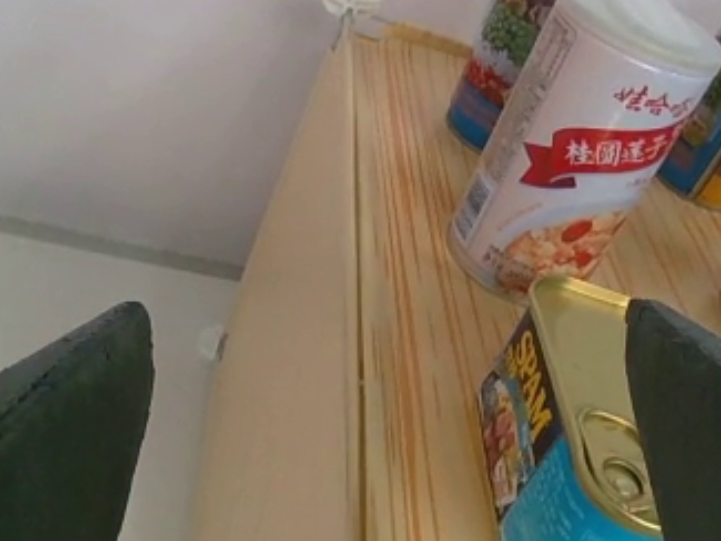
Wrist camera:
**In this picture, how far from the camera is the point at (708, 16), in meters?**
0.651

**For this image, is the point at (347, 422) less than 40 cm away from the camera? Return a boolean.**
true

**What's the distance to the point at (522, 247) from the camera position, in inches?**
13.4

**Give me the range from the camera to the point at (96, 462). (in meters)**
0.125

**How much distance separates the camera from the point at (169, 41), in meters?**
0.631

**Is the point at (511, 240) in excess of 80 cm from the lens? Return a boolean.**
false

